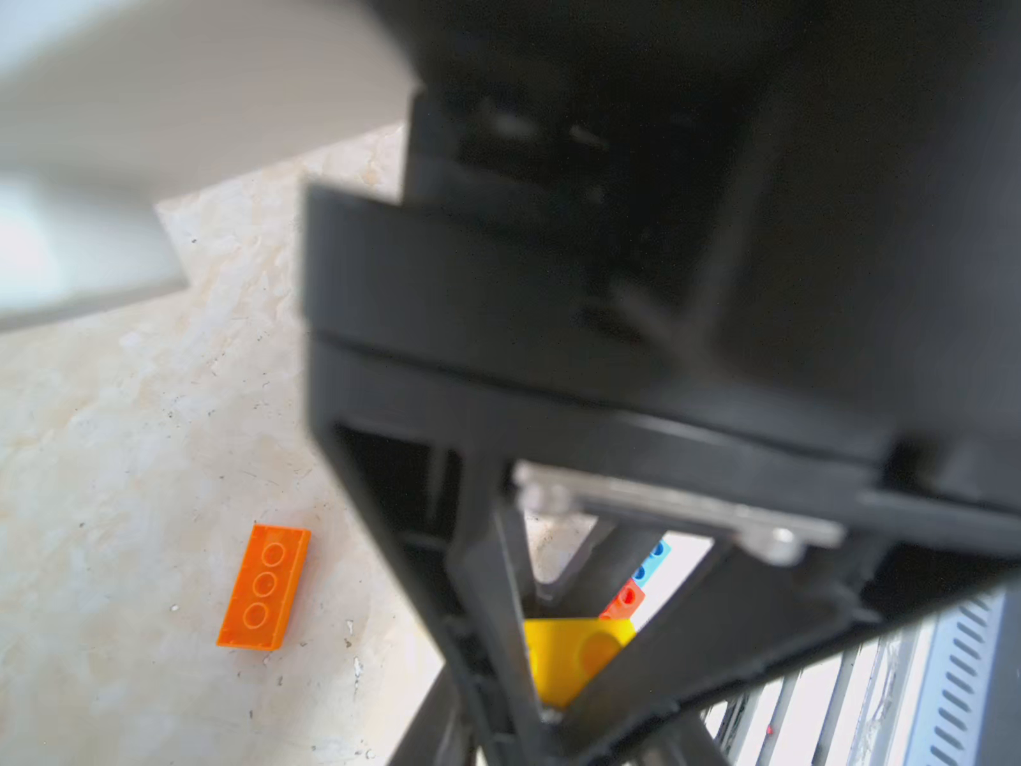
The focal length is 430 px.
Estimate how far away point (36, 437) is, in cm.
27.4
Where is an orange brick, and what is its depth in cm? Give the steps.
Position in the image: (261, 599)
Edge pixels: (236, 579), (293, 597)
Apparent size = √((293 - 236)² + (597 - 579)²) = 60 px
Actual size ≈ 3.4 cm
Depth = focal length × actual size / apparent size = 430 × 3.4 / 60 = 24.4 cm
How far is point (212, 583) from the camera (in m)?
0.255
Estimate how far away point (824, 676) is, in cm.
26.9
